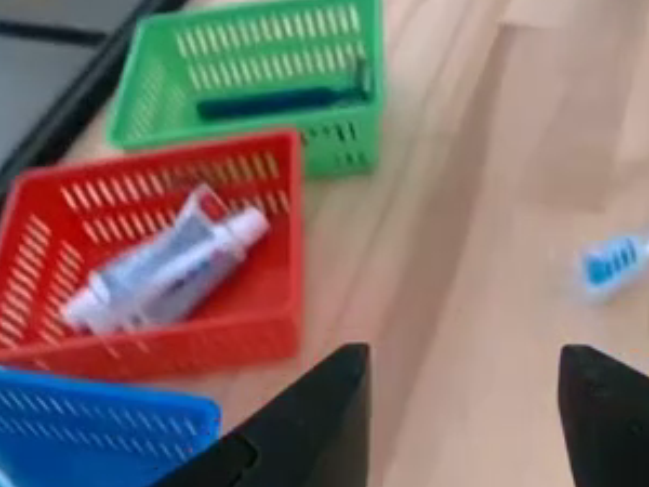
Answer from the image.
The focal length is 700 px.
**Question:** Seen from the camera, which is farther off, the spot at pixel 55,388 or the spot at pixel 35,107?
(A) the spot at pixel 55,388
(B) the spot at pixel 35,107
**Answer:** B

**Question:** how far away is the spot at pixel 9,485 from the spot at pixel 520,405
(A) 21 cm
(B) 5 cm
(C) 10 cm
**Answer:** A

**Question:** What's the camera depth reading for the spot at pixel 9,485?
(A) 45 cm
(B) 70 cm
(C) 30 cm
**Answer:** C

